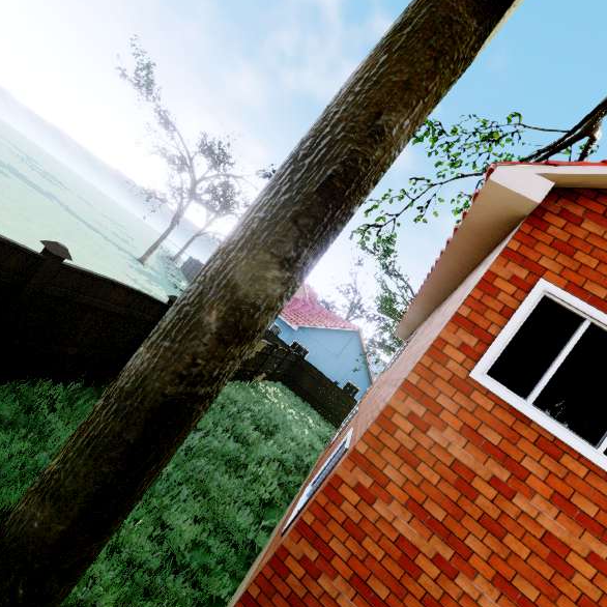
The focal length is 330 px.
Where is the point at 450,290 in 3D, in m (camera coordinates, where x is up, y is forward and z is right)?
(0.29, 7.56, 3.28)

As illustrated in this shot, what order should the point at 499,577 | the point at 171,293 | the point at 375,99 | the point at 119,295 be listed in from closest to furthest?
the point at 375,99
the point at 499,577
the point at 119,295
the point at 171,293

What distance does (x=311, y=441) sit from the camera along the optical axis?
571 inches

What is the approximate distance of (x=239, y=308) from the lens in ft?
6.32

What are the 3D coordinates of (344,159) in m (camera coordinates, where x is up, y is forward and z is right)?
(0.82, 1.89, 0.23)

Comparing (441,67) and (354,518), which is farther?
(354,518)

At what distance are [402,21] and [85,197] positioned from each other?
186ft

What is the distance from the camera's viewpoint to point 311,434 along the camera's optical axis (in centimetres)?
1577

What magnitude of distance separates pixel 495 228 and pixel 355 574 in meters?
4.61

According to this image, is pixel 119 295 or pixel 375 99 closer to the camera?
pixel 375 99

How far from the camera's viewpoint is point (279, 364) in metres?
19.3

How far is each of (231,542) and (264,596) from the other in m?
2.48

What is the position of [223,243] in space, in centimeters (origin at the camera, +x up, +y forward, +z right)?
(36, 201, -49)

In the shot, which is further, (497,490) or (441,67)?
(497,490)

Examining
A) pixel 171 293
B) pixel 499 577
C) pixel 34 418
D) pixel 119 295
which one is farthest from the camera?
pixel 171 293

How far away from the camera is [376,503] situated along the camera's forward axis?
145 inches

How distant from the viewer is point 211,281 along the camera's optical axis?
1.97 meters

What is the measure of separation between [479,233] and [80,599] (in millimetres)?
6624

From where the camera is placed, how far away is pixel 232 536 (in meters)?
5.97

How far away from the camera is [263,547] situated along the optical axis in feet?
20.2

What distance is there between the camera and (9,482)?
3929 millimetres

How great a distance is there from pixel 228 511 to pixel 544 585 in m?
5.01

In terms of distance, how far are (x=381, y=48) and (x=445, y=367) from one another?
3.18 metres
